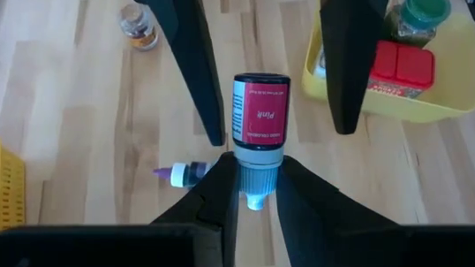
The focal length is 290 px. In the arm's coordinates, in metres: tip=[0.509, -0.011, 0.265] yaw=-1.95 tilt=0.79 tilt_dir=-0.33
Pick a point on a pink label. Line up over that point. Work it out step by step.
Pink label: at (260, 113)
Spot straight below the gripper: (256, 165)
Gap right in the image: about 0.001 m
Gap up in the image: about 0.009 m
Image right, in the arm's axes = (cos(yaw), sin(yaw)) = (cos(-1.95), sin(-1.95)) = (-0.370, -0.929)
Image up, in the arm's axes = (-sin(yaw), cos(yaw)) = (0.929, -0.370)
Move = gap right * image right + gap up * image up = 0.001 * (-0.370, -0.929) + 0.009 * (0.929, -0.370) = (0.008, -0.004) m
Target = tip + move = (0.509, -0.011) + (0.008, -0.004) = (0.517, -0.015) m
Distance to move = sqrt(0.008^2 + (-0.004)^2) = 0.009 m
Lined up before the move (within 0.02 m)? 0.009 < 0.02, so yes
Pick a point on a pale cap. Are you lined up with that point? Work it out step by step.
Pale cap: at (256, 176)
Spot straight below the gripper: (256, 165)
Gap right in the image: about -0.001 m
Gap up in the image: about -0.008 m
Image right, in the arm's axes = (cos(yaw), sin(yaw)) = (cos(-1.95), sin(-1.95)) = (-0.370, -0.929)
Image up, in the arm's axes = (-sin(yaw), cos(yaw)) = (0.929, -0.370)
Move = gap right * image right + gap up * image up = -0.001 * (-0.370, -0.929) + (-0.008) * (0.929, -0.370) = (-0.007, 0.004) m
Target = tip + move = (0.509, -0.011) + (-0.007, 0.004) = (0.502, -0.007) m
Distance to move = sqrt((-0.007)^2 + 0.004^2) = 0.008 m
Lined up (within 0.02 m)? 0.008 < 0.02, so yes
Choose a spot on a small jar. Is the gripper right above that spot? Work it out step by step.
Small jar: at (135, 25)
Spot straight below the gripper: (256, 165)
Gap right in the image: about -0.143 m
Gap up in the image: about 0.235 m
Image right, in the arm's axes = (cos(yaw), sin(yaw)) = (cos(-1.95), sin(-1.95)) = (-0.370, -0.929)
Image up, in the arm's axes = (-sin(yaw), cos(yaw)) = (0.929, -0.370)
Move = gap right * image right + gap up * image up = -0.143 * (-0.370, -0.929) + 0.235 * (0.929, -0.370) = (0.271, 0.046) m
Target = tip + move = (0.509, -0.011) + (0.271, 0.046) = (0.780, 0.035) m
Distance to move = sqrt(0.271^2 + 0.046^2) = 0.275 m
Lined up (within 0.02 m)? 0.275 >= 0.02, so no
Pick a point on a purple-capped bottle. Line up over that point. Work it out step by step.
Purple-capped bottle: at (179, 171)
Spot straight below the gripper: (256, 165)
Gap right in the image: about -0.078 m
Gap up in the image: about 0.051 m, ignoring height (the point only appears below the landing spot because of the viewpoint)
Image right, in the arm's axes = (cos(yaw), sin(yaw)) = (cos(-1.95), sin(-1.95)) = (-0.370, -0.929)
Image up, in the arm's axes = (-sin(yaw), cos(yaw)) = (0.929, -0.370)
Move = gap right * image right + gap up * image up = -0.078 * (-0.370, -0.929) + 0.051 * (0.929, -0.370) = (0.076, 0.054) m
Target = tip + move = (0.509, -0.011) + (0.076, 0.054) = (0.585, 0.043) m
Distance to move = sqrt(0.076^2 + 0.054^2) = 0.093 m
Lined up before the move (within 0.02 m)? 0.093 >= 0.02, so no
